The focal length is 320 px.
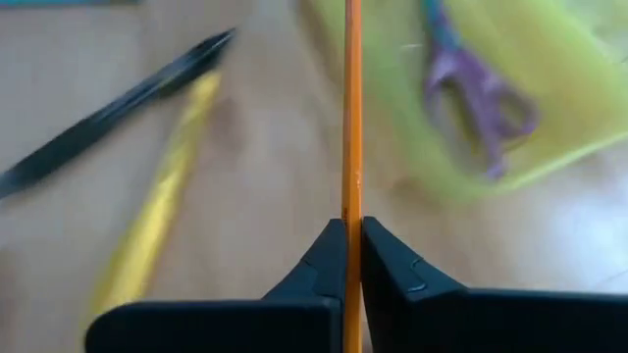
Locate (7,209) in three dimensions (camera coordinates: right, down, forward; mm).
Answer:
(-138, 14, 140)

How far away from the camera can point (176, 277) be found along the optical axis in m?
0.140

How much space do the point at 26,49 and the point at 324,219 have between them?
0.607 ft

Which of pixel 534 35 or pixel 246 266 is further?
pixel 534 35

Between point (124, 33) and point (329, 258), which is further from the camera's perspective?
point (124, 33)

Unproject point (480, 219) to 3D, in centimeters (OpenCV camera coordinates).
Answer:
(8.9, 2.3, 17.6)

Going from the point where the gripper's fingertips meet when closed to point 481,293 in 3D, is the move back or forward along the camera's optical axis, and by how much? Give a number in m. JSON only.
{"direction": "back", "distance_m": 0.073}

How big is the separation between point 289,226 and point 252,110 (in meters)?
0.070

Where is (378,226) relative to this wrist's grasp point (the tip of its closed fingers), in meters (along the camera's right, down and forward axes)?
(0.007, -0.003, -0.012)

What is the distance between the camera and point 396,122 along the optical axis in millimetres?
192

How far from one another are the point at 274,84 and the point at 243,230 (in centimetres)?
8.9

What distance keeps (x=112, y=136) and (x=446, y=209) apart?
180mm

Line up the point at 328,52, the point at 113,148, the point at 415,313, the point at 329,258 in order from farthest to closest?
1. the point at 328,52
2. the point at 113,148
3. the point at 329,258
4. the point at 415,313

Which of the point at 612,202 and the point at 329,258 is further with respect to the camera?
the point at 612,202

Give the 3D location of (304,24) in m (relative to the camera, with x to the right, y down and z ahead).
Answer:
(-0.010, -0.102, 0.212)

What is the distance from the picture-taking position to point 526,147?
193 mm

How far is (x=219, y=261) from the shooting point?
0.146 meters

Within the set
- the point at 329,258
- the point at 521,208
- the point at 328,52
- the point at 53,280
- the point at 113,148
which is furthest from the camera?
the point at 328,52

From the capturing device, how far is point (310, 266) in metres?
0.071

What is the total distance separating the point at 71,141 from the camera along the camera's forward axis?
0.487ft

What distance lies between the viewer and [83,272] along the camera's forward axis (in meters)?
0.135

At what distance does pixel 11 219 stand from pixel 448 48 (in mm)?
253

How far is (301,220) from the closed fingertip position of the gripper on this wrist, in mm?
55

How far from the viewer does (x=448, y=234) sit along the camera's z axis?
170mm

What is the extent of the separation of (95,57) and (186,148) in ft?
0.264

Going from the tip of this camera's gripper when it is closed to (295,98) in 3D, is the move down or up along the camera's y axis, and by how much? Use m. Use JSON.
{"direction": "up", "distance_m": 0.065}

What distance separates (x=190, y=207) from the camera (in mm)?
153
